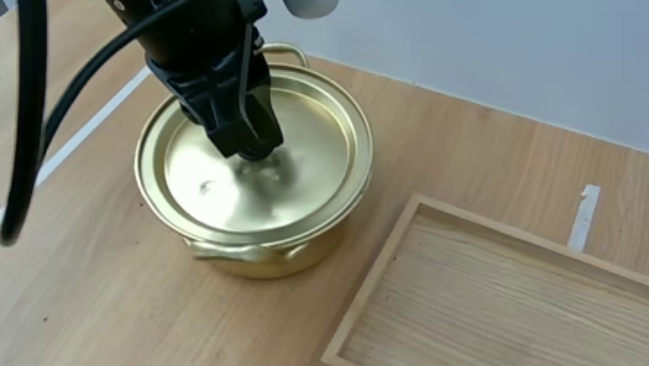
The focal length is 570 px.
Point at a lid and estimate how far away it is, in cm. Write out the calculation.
Position in the image: (276, 201)
Opposite edges: (146, 199), (369, 126)
Span in pixels = sqrt((369 - 146)^2 + (199 - 126)^2) = 235 px
Actual span ≈ 17.0 cm
Depth = focal length * actual span / span in pixels = 570 * 17.0 / 235 = 41.2 cm
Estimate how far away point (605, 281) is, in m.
0.41
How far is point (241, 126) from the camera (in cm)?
30.2
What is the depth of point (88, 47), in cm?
61.9
